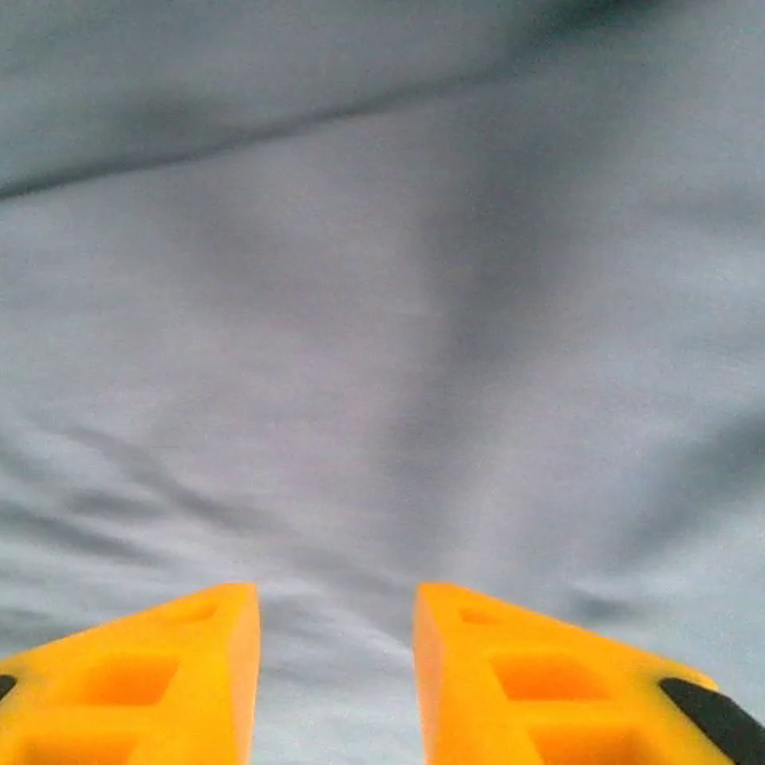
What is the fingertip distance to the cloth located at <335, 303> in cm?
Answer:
around 7.2cm
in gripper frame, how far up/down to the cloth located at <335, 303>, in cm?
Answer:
up 2.7cm
